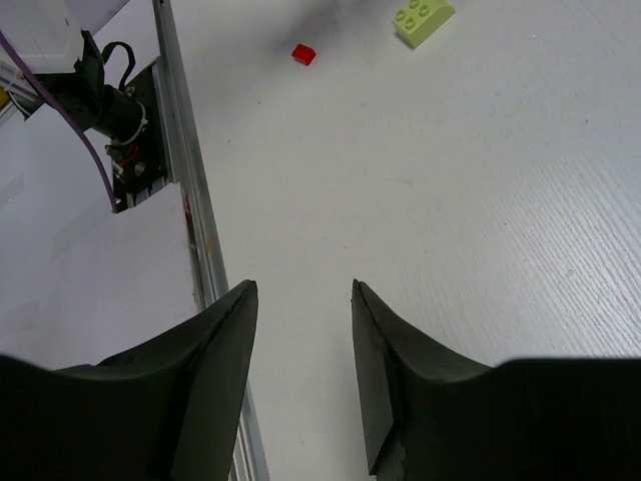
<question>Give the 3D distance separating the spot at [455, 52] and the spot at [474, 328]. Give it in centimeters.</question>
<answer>approx 24.3 centimeters</answer>
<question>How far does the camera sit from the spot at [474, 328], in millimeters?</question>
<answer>285 millimeters.</answer>
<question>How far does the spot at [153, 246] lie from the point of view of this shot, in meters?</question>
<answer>Roughly 0.478 meters.</answer>
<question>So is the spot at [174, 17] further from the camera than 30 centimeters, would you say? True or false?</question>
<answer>True</answer>
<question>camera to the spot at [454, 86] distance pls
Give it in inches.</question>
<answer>It's about 13.5 inches away.</answer>
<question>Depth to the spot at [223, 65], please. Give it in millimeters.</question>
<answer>Its depth is about 512 millimeters.</answer>
